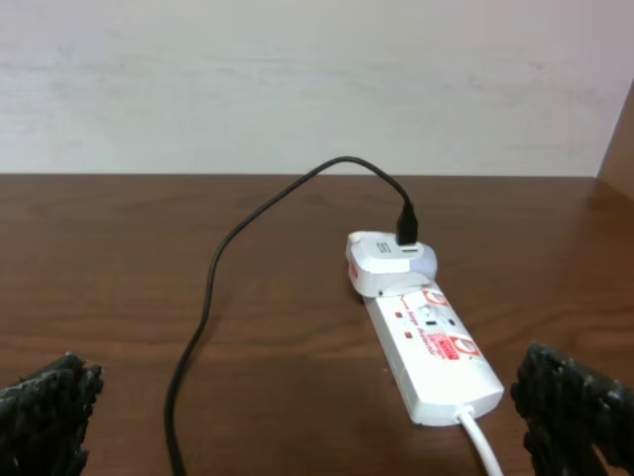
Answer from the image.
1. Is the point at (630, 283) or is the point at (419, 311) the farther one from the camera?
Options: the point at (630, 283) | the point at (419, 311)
the point at (630, 283)
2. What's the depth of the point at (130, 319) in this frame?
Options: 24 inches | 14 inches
14 inches
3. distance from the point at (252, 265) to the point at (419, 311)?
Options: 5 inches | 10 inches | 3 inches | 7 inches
7 inches
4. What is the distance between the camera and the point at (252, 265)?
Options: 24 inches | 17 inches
17 inches
